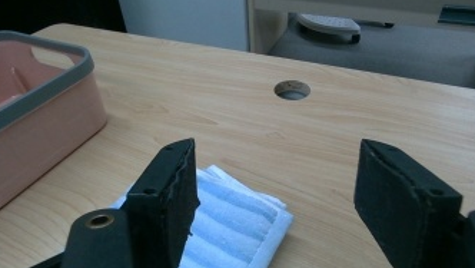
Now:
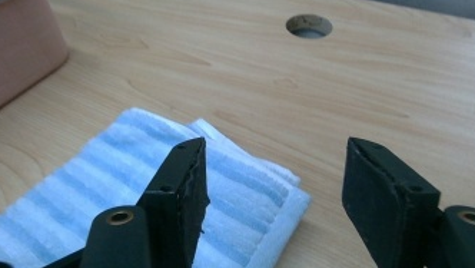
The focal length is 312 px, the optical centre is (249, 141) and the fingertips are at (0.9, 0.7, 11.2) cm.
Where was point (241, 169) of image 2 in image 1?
[244, 199]
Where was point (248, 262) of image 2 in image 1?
[251, 261]
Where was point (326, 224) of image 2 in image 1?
[309, 237]
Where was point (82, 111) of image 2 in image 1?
[121, 162]
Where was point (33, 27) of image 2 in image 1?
[86, 103]
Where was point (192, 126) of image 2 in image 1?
[206, 170]
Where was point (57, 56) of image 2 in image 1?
[100, 121]
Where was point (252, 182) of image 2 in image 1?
[252, 207]
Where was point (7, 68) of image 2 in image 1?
[67, 133]
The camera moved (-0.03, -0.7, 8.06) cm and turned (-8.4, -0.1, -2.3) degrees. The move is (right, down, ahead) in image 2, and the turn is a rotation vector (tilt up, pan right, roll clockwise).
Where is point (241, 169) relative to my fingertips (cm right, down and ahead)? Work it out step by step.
Match in image 1: (244, 199)
Lens distortion: small
With the camera's turn undone = (244, 199) rotated by (8.4, 0.1, 2.3) degrees = (243, 152)
Disparity in y = 152 - 169 = -17 px
Pixels from centre = 152 - 141 = 11 px
Depth = (focal length * move down - pixels from centre * move ahead) / disparity = (312 * (-0.7) - 11 * 8.06) / (-17) = (-218.4 - 88.66) / (-17) = -307.06 / (-17) = 18.1 cm
Right of the camera = (x - centre x) * depth / focal length = (241 - 249) * 18.1 / 312 = -0.5 cm
Down from the camera = (y - centre y) * depth / focal length = (169 - 141) * 18.1 / 312 = 1.6 cm
Offset = (right, down, depth) - fingertips = (-0.5, 1.6, 18.1) - (0.9, 0.7, 11.2) = (-1.4, 0.9, 6.9) cm
Between the fingers? no
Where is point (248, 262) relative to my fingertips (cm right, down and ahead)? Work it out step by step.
Match in image 1: (251, 261)
Lens distortion: small
With the camera's turn undone = (251, 261) rotated by (8.4, 0.1, 2.3) degrees = (248, 211)
Disparity in y = 211 - 262 = -51 px
Pixels from centre = 211 - 141 = 70 px
Depth = (focal length * move down - pixels from centre * move ahead) / disparity = (312 * (-0.7) - 70 * 8.06) / (-51) = (-218.4 - 564.2) / (-51) = -782.6 / (-51) = 15.3 cm
Right of the camera = (x - centre x) * depth / focal length = (248 - 249) * 15.3 / 312 = 0.0 cm
Down from the camera = (y - centre y) * depth / focal length = (262 - 141) * 15.3 / 312 = 5.9 cm
Offset = (right, down, depth) - fingertips = (0.0, 5.9, 15.3) - (0.9, 0.7, 11.2) = (-0.9, 5.2, 4.1) cm
Between the fingers? no
